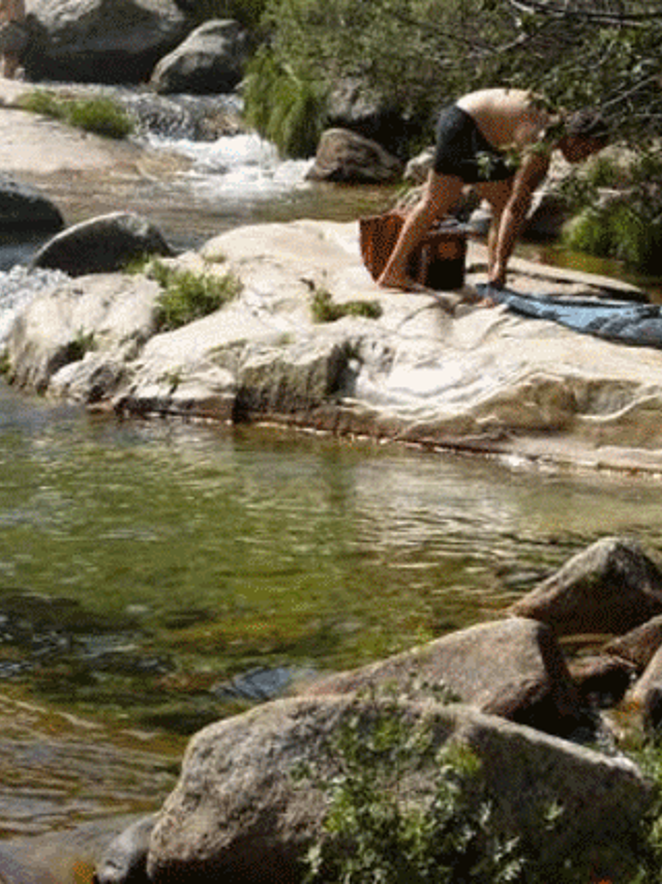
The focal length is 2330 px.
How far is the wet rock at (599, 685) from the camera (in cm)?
926.6
